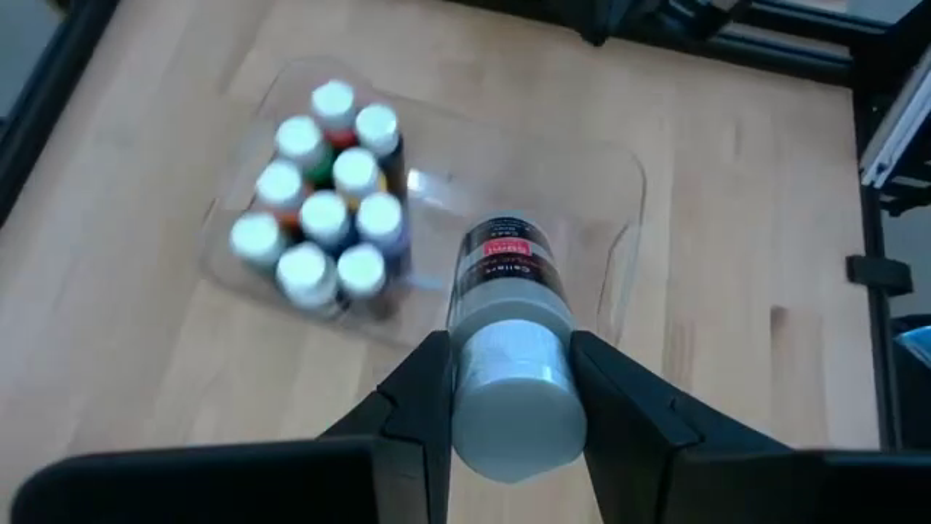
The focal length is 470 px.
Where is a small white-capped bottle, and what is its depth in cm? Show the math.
Location: (256, 235)
Edges: (234, 223), (282, 252)
Span in the image = √((282 − 234)² + (252 − 223)²) = 56 px
Real span ≈ 3.2 cm
Depth = focal length × real span ÷ span in the image = 470 × 3.2 ÷ 56 = 26.9 cm
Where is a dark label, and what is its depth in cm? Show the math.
Location: (509, 264)
Edges: (458, 278), (557, 275)
Span in the image = √((557 − 458)² + (278 − 275)²) = 99 px
Real span ≈ 2.7 cm
Depth = focal length × real span ÷ span in the image = 470 × 2.7 ÷ 99 = 12.8 cm
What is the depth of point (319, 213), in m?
0.28
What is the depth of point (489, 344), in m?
0.10
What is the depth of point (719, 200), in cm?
43.3
